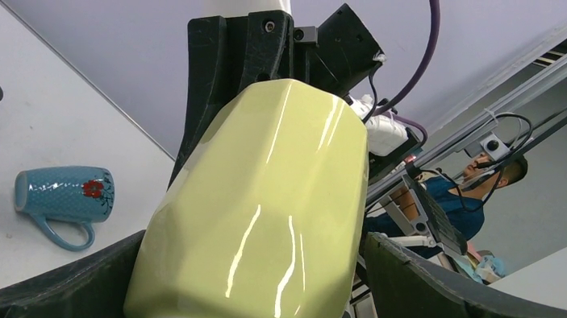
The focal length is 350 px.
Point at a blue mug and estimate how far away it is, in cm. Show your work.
Pixel: (62, 193)
Endpoints: (64, 167), (64, 248)
Size in pixels = 248 − 167 = 81 px
Actual size ≈ 11.0 cm
Depth = focal length × actual size ÷ size in pixels = 350 × 11.0 ÷ 81 = 47.5 cm
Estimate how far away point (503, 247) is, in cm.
259.4
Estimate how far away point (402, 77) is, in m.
0.827
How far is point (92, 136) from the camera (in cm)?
65.0
